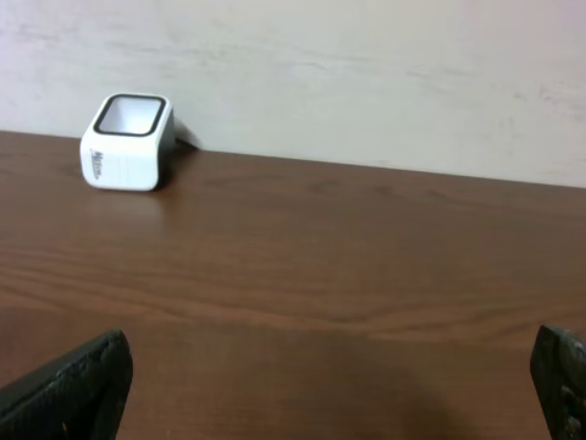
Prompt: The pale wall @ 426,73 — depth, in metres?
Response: 0.54 m

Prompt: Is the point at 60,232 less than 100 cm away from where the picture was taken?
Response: Yes

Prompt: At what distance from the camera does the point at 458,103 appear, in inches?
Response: 22 in

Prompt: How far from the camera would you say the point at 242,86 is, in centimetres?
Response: 57 cm

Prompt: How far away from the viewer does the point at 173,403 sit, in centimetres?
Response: 26 cm

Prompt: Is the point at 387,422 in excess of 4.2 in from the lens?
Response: Yes

